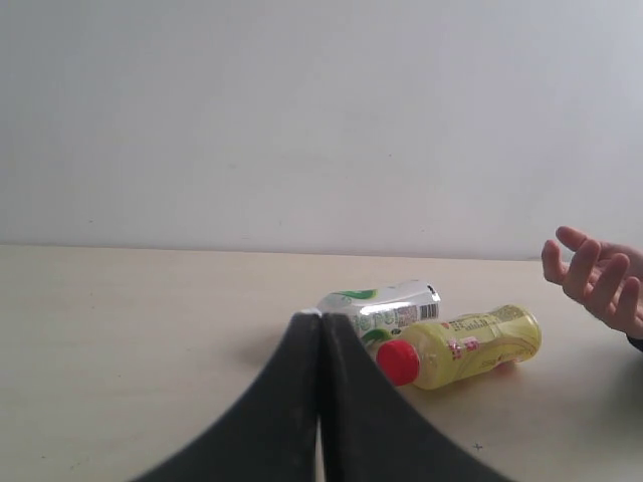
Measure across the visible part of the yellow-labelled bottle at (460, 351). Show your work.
Physical span ≈ 5.4 cm
Edge pixels: (450, 321), (468, 375)
Span in pixels = √((468 − 450)² + (375 − 321)²) = 57 px
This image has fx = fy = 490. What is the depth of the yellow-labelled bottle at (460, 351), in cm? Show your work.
Depth = focal length × physical span ÷ span in pixels = 490 × 5.4 ÷ 57 = 46.4 cm
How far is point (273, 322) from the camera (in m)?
0.56
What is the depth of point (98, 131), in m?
0.62
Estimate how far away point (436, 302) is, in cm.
56.5
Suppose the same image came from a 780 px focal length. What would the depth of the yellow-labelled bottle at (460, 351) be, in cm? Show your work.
Depth = focal length × physical span ÷ span in pixels = 780 × 5.4 ÷ 57 = 73.9 cm
